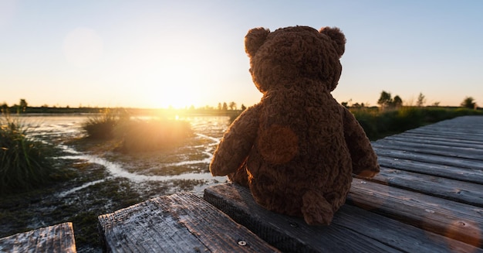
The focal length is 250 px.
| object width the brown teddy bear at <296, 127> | 24 centimeters |
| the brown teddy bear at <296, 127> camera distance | 44 centimeters |
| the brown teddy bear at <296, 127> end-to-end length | 35 centimeters |
